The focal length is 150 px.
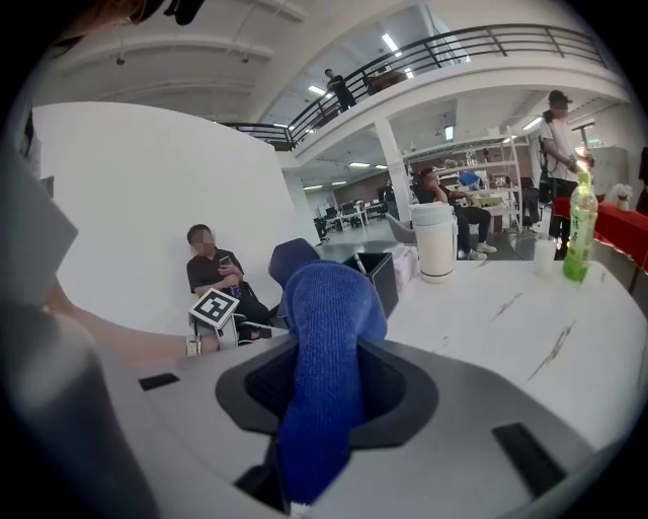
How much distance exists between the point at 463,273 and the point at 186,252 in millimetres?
1768

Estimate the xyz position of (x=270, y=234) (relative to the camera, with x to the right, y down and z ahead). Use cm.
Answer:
(-67.0, -29.6, 172.9)

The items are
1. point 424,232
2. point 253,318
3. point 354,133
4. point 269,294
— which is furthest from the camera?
point 354,133

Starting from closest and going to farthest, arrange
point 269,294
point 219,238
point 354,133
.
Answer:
1. point 219,238
2. point 269,294
3. point 354,133

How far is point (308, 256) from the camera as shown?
1.26 metres

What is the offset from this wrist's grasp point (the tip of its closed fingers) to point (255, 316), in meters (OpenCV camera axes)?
(-0.512, 0.359, 0.901)

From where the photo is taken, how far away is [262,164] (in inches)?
65.15

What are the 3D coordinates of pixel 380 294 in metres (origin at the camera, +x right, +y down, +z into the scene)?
(0.088, 0.058, 0.245)

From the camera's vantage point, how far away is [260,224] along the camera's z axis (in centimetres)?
164.0

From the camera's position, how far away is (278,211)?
1.82 m

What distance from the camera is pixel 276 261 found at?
1259 millimetres

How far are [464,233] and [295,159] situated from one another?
13.607ft

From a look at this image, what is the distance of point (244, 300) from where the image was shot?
106.9 centimetres

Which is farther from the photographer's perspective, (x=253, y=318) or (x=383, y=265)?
(x=253, y=318)

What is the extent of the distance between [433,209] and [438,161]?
7.00m

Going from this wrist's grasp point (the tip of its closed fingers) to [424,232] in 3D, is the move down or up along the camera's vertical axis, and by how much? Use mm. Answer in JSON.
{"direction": "up", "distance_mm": 110}

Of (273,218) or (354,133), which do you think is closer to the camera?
(273,218)

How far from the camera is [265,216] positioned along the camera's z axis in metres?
1.69

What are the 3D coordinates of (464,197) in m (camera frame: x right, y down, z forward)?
(1.817, -0.833, 1.546)

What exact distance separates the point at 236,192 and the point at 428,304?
6.096 ft

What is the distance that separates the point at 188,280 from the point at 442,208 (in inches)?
63.86

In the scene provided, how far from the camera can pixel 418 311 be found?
266 mm

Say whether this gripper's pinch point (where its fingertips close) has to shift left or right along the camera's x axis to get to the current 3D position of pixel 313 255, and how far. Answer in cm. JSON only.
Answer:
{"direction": "left", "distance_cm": 11.1}

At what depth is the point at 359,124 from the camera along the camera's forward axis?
2.37m

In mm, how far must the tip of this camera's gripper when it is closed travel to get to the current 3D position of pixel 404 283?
292

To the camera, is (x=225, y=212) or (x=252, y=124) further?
(x=252, y=124)

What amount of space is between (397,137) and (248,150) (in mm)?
3810
